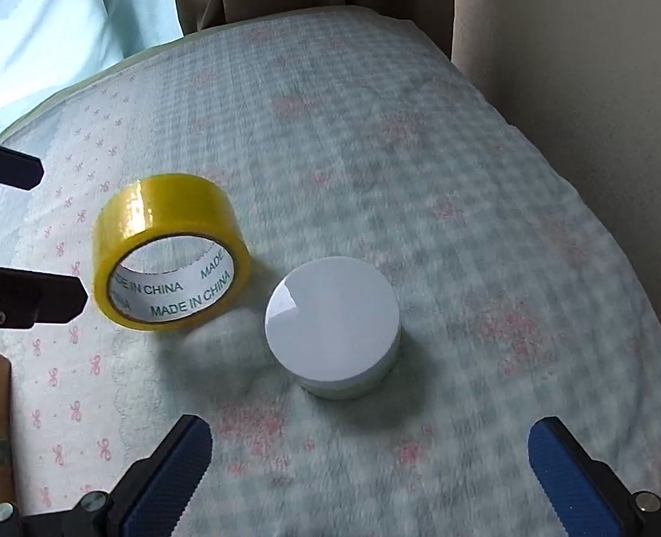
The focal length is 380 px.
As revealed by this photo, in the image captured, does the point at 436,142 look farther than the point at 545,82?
No

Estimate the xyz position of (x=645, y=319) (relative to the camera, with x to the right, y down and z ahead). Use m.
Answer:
(0.228, 0.031, 0.204)

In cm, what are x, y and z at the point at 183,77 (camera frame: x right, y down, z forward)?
(-18.7, -24.1, 40.6)

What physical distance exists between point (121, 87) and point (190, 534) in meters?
0.51

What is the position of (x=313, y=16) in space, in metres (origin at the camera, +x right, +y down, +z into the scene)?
(-0.033, -0.374, 0.469)

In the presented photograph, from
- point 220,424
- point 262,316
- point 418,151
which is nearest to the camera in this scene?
point 220,424

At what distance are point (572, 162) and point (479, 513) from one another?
1.500 ft

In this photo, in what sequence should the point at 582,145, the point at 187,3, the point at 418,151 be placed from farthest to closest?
the point at 187,3
the point at 582,145
the point at 418,151

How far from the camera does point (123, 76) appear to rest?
1.424 ft

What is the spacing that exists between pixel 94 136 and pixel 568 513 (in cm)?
50.1

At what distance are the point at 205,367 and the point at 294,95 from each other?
0.895ft

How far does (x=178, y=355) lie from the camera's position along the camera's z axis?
0.23m

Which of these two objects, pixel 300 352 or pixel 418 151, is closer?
pixel 300 352

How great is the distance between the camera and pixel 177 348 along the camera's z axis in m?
0.23

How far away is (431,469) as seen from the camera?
0.567 feet

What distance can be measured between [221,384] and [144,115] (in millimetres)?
325

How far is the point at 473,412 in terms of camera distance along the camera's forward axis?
18.6cm

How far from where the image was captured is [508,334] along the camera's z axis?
0.21 m

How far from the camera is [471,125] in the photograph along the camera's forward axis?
318mm

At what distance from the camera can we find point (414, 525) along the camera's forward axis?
0.517 ft

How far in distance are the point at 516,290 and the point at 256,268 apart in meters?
0.17

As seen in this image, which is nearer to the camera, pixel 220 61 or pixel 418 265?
pixel 418 265

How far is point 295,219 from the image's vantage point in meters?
0.27
